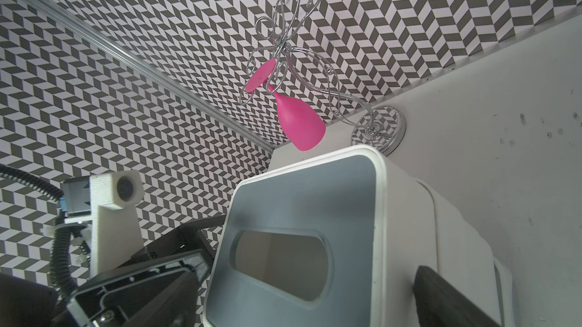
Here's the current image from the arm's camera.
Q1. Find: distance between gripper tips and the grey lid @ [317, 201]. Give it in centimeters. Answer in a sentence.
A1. The straight-line distance between the gripper tips and the grey lid @ [317, 201] is 4.4 cm.

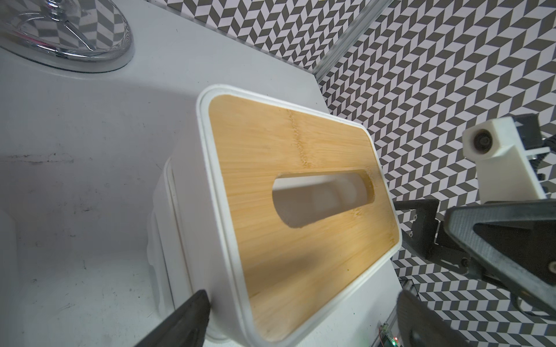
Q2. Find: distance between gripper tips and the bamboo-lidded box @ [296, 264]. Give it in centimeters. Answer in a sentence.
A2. The straight-line distance between the gripper tips and the bamboo-lidded box @ [296, 264] is 1.3 cm.

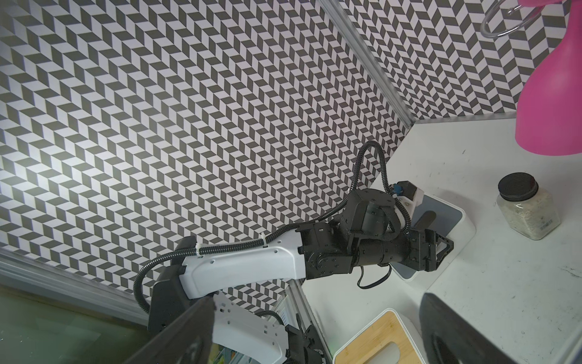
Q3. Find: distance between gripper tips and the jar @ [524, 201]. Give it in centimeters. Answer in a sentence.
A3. The straight-line distance between the gripper tips and the jar @ [524, 201] is 37.7 cm.

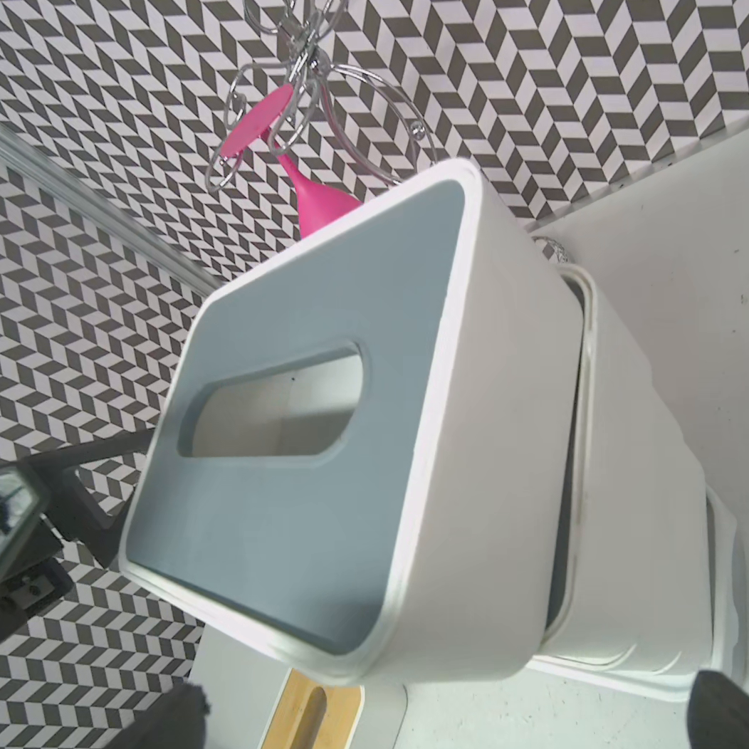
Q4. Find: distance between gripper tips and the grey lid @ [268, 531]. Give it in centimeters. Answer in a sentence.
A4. The straight-line distance between the gripper tips and the grey lid @ [268, 531] is 5.8 cm.

